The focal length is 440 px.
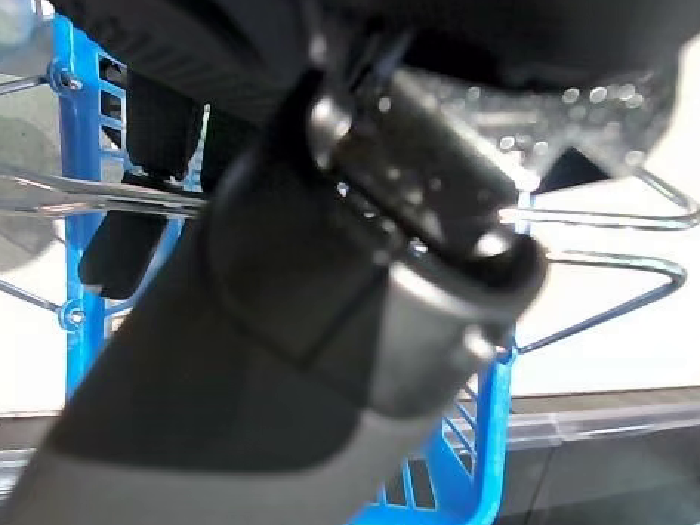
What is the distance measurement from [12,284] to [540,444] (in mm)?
786

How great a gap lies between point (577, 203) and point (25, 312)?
2.870 ft

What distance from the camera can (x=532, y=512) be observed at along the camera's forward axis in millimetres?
761

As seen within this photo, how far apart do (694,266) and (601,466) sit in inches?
20.49

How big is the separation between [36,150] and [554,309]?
2.861 feet

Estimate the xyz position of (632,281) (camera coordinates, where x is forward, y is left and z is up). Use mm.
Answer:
(948, -587, -40)

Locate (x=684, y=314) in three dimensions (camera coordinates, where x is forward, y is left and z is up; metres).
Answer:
(1.055, -0.774, -0.120)

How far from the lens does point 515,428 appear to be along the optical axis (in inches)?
28.56

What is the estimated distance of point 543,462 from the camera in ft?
2.42

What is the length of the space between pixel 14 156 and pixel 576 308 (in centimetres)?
94.8

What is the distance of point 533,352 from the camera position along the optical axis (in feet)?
2.92

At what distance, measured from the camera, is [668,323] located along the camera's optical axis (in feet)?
3.41

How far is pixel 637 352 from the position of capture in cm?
102.5

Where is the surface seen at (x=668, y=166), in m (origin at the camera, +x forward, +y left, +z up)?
(0.892, -0.614, 0.186)

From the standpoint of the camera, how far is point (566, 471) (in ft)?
2.51

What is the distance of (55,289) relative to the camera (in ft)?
1.67

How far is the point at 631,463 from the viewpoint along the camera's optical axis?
842 mm
